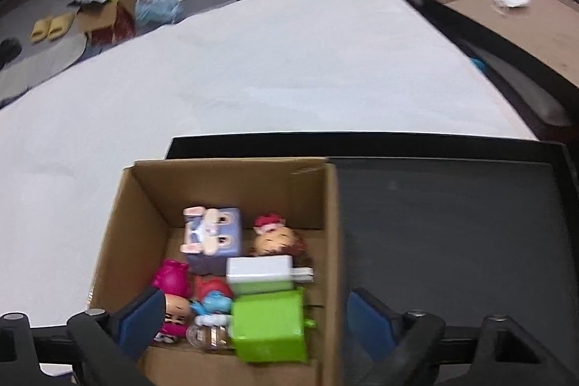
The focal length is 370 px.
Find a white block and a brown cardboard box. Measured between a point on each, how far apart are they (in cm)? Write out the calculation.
White block: pixel (260, 269), depth ≈ 26.8 cm
Brown cardboard box: pixel (125, 234), depth ≈ 26.2 cm
Difference in the image plane ≈ 10.2 cm
Depth difference = 26.8 - 26.2 = 0.6 cm
Straight-line distance = sqrt(difference in the image plane^2 + depth difference^2) = sqrt(10.2^2 + 0.6^2) = 10.2 cm
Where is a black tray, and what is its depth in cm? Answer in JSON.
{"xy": [471, 234], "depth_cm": 29.5}
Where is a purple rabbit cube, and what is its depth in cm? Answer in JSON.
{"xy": [214, 231], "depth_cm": 28.8}
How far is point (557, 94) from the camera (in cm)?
36.2
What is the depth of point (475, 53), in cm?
45.0
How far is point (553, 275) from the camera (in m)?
0.258
